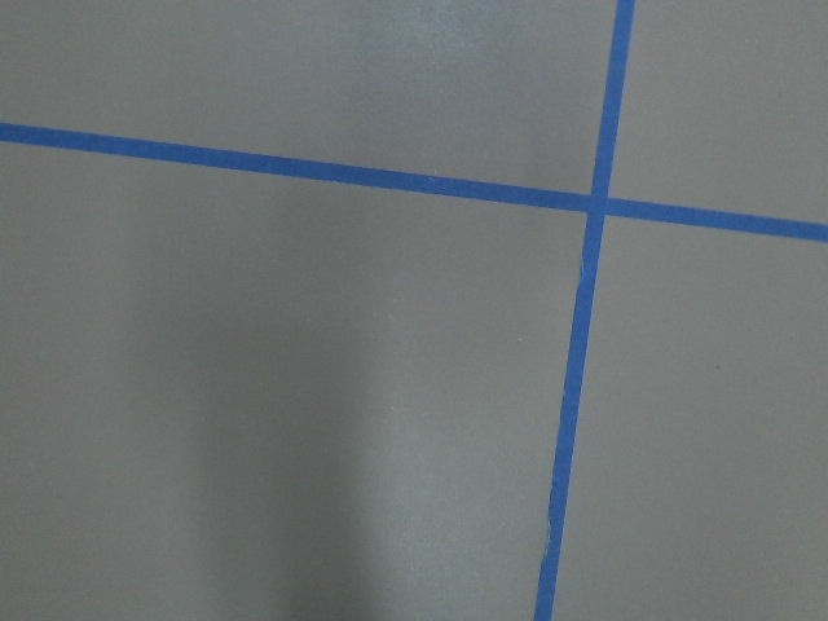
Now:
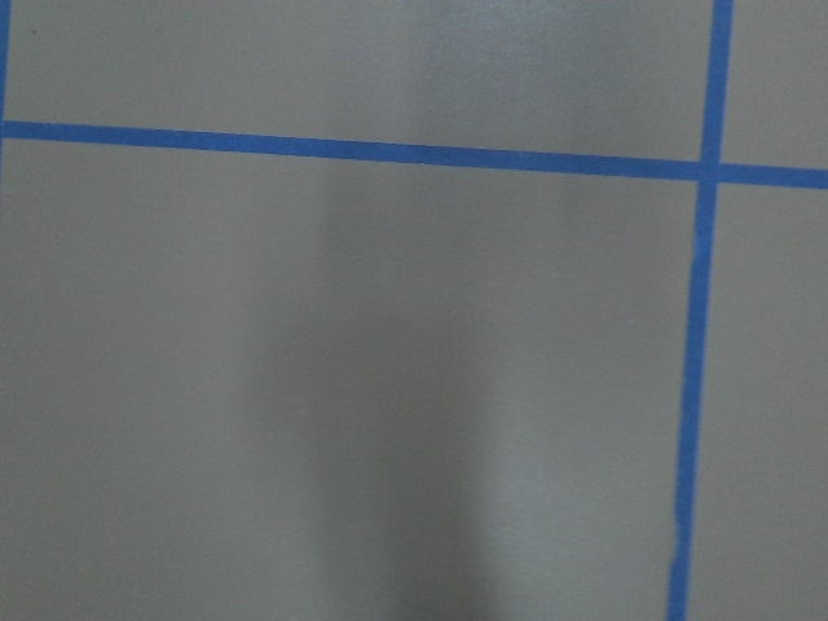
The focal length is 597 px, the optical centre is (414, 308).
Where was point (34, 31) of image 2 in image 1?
out of view
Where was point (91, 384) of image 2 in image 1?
out of view
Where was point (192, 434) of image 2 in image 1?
out of view
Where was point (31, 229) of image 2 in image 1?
out of view
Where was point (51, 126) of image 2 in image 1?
out of view
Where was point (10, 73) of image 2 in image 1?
out of view
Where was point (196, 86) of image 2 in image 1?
out of view
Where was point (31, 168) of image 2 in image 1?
out of view
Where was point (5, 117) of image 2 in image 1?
out of view
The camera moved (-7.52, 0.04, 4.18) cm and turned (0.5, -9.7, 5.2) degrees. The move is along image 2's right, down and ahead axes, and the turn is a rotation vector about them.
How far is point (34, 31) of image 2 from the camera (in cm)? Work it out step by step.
In image 1: out of view, so can't triangulate
Estimated depth ~ 33.7 cm
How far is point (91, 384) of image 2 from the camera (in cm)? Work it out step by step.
In image 1: out of view, so can't triangulate
Estimated depth ~ 34.2 cm
